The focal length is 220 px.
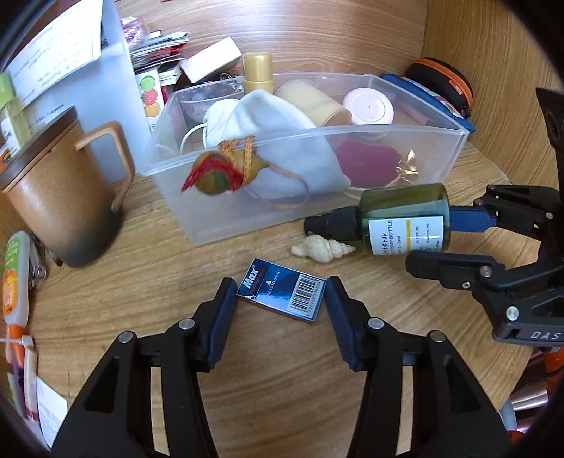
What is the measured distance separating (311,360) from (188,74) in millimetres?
303

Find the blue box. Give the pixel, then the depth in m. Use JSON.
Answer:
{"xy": [281, 294], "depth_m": 0.118}

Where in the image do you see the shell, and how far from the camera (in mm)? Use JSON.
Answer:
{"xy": [323, 248], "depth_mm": 136}

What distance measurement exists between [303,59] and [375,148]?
0.289m

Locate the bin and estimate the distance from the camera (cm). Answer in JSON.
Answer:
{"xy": [226, 226], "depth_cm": 14.3}

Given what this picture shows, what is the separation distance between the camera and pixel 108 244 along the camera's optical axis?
141 millimetres

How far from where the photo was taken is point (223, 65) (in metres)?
0.204

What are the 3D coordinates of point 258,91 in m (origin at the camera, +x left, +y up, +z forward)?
(0.010, 0.057, 0.078)

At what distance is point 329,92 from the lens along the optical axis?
23.1 centimetres

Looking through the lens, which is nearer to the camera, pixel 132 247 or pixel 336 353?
pixel 336 353

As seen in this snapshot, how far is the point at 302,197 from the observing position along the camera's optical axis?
0.147 m

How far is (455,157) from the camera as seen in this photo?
0.155 meters

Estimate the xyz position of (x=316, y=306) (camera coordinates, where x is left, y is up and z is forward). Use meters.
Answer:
(-0.019, -0.043, 0.113)

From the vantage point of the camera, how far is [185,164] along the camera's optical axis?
3.61 inches

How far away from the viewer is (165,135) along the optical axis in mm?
126

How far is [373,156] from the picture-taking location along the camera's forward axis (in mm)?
133

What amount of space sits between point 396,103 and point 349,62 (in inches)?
7.69

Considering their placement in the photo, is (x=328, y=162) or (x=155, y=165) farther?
(x=328, y=162)

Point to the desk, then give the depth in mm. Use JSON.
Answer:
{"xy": [282, 381], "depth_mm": 94}

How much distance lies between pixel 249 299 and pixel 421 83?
48.7 centimetres

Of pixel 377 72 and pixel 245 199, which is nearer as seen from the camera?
pixel 245 199
